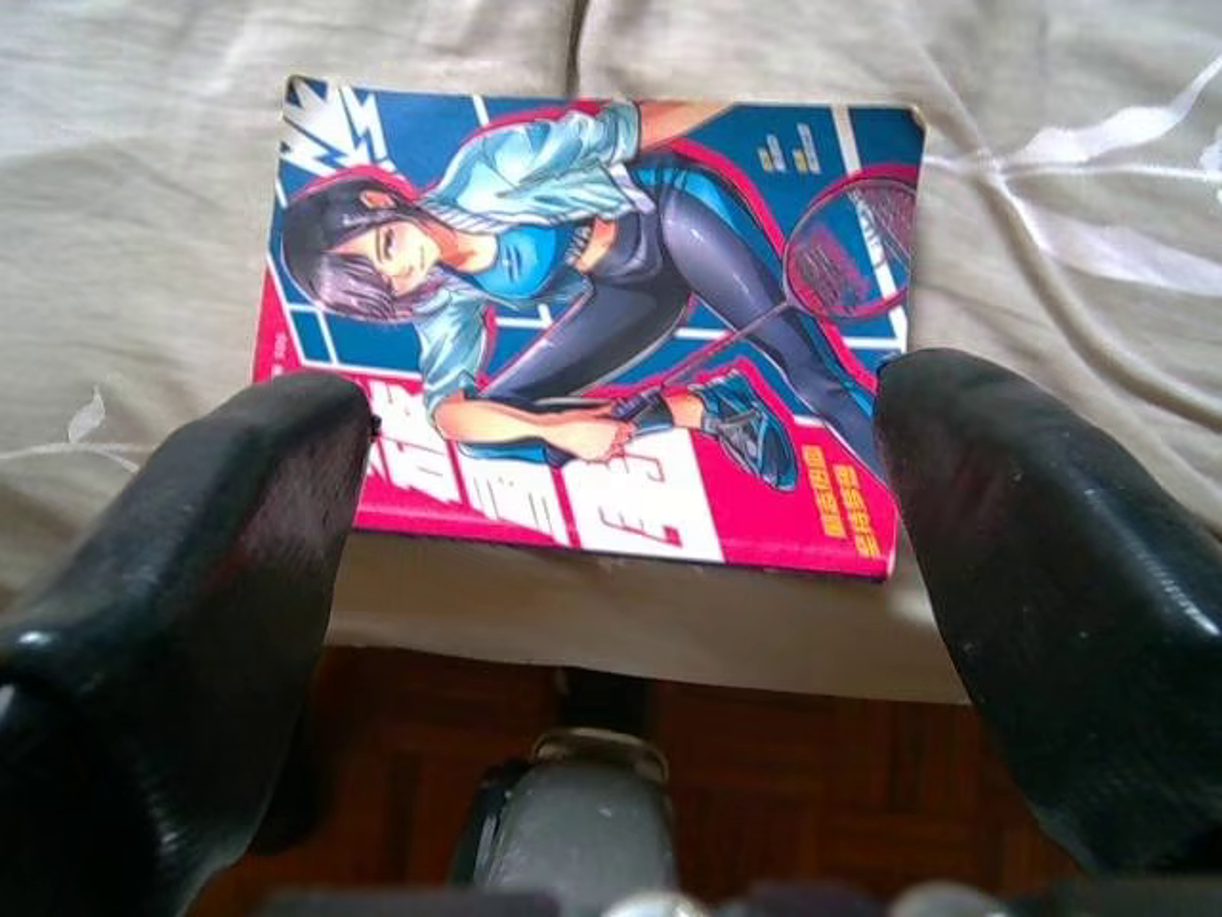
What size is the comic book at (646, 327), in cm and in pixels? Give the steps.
True size ≈ 21.1 cm
Edge pixels: (262, 302), (904, 344)
Apparent size = √((904 - 262)² + (344 - 302)²) = 643 px
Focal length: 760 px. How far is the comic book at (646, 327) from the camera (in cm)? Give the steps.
Distance from the camera = focal length · true size / apparent size = 760 · 21.1 / 643 = 24.9 cm
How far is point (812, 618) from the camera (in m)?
0.263
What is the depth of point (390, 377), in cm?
25.2
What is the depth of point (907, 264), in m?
0.240
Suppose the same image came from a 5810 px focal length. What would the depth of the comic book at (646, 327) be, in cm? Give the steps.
Distance from the camera = focal length · true size / apparent size = 5810 · 21.1 / 643 = 190.7 cm
